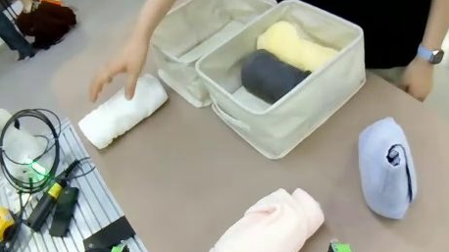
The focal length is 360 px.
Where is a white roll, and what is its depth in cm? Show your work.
Position in the image: (114, 118)
Edges: (86, 137), (161, 84)
Span in pixels = √((161 − 86)² + (137 − 84)²) = 92 px
Actual span ≈ 21.3 cm
Depth = focal length × actual span ÷ span in pixels = 360 × 21.3 ÷ 92 = 83.3 cm
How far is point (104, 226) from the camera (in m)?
0.864
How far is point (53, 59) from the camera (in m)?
2.948
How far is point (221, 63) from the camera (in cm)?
73.7
